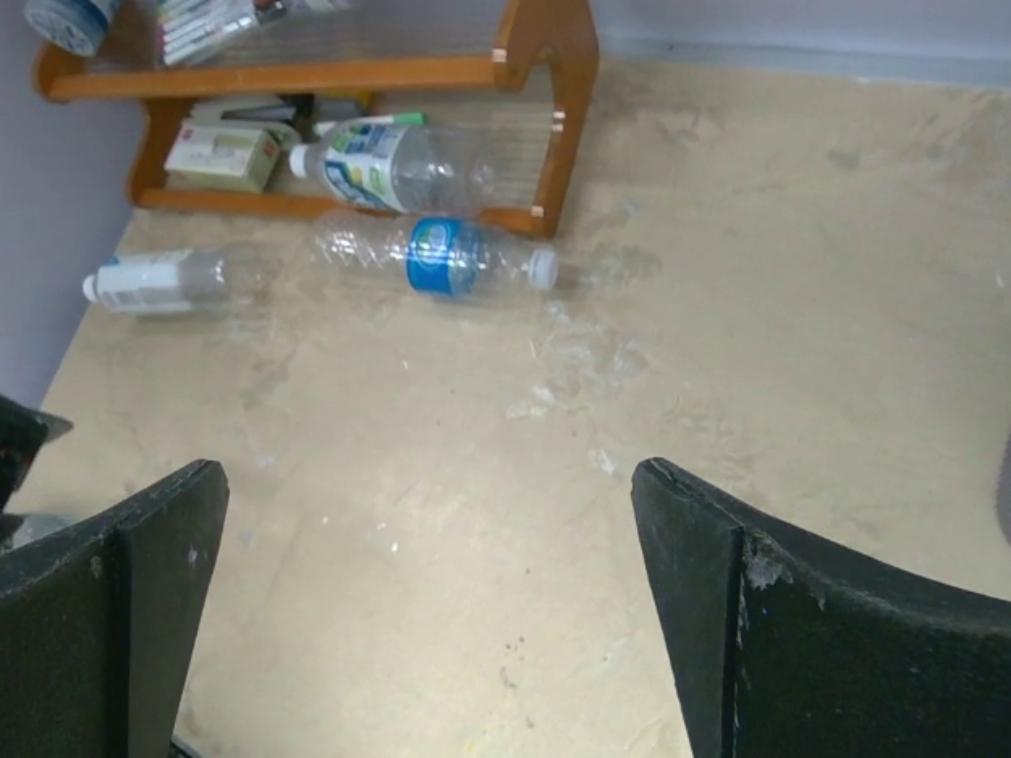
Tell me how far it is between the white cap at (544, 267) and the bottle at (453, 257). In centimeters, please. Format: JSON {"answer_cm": 7.2}
